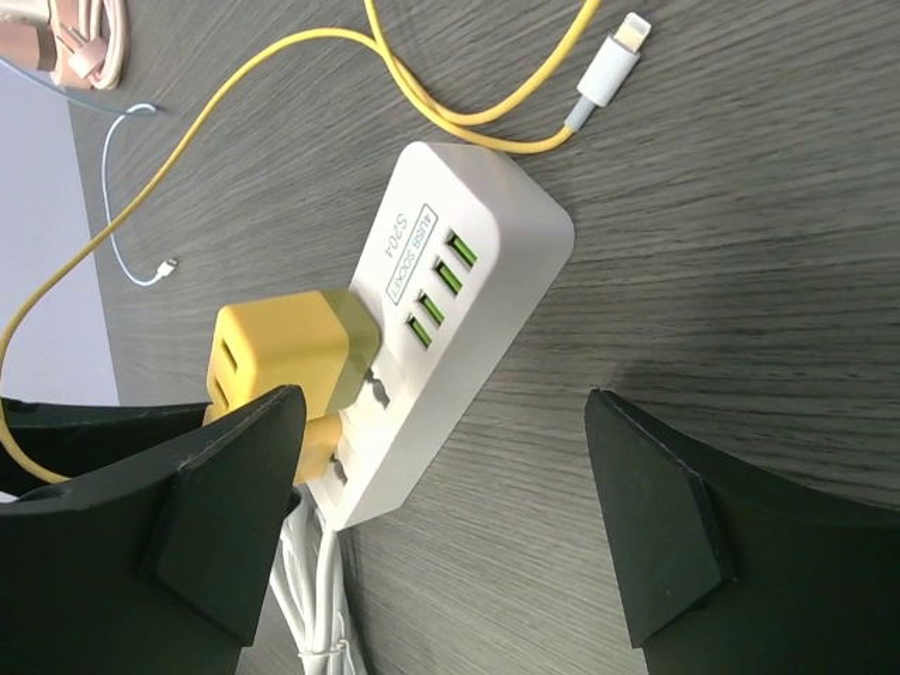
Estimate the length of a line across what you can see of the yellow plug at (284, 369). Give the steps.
Physical size ≈ 5.1 cm
Edges: (213, 340), (354, 399)
Size in the image = √((354 − 213)² + (399 − 340)²) = 153 px
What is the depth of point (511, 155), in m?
0.168
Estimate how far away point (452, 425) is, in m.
0.204
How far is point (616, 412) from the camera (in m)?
0.123
